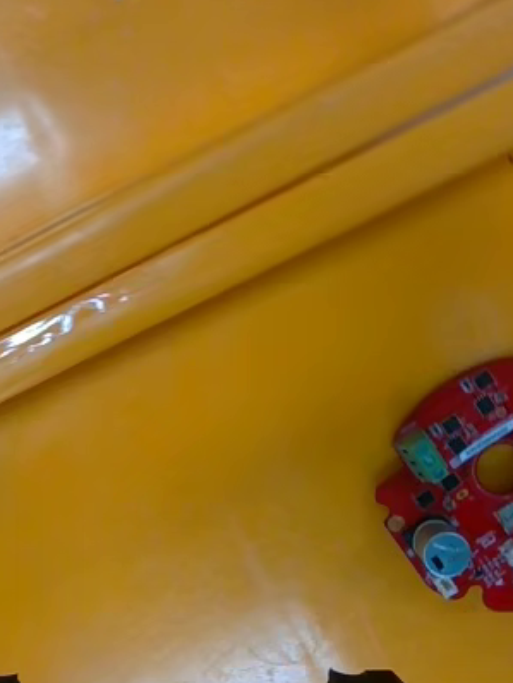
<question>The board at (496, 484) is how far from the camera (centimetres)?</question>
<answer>The camera is 25.2 centimetres from the board at (496, 484).</answer>
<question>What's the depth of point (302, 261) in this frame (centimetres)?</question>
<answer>Close to 23.4 centimetres.</answer>
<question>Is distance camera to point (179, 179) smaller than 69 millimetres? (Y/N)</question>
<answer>N</answer>
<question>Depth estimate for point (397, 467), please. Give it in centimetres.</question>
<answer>25.3 centimetres or so.</answer>
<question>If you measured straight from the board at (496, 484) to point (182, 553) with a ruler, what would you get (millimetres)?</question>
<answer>Just about 117 millimetres.</answer>
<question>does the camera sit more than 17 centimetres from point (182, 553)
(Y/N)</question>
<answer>Y</answer>
